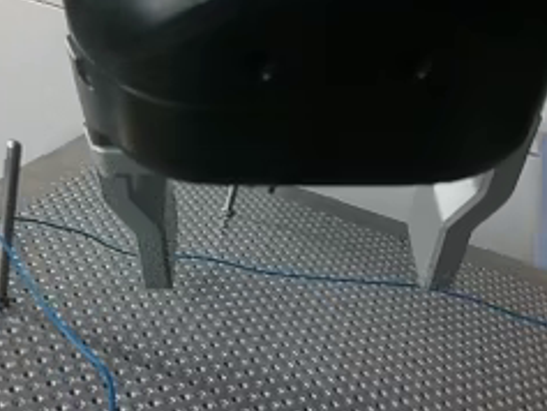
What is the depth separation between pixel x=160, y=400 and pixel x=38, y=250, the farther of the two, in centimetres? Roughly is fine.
~15 centimetres
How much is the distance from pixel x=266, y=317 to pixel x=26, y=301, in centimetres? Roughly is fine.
~23 centimetres
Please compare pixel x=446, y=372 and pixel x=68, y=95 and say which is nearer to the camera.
pixel x=446, y=372
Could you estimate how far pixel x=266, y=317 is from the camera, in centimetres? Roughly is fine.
~71 centimetres
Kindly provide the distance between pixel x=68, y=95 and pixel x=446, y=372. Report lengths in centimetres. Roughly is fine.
~115 centimetres
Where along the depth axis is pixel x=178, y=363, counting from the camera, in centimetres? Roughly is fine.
~61 centimetres
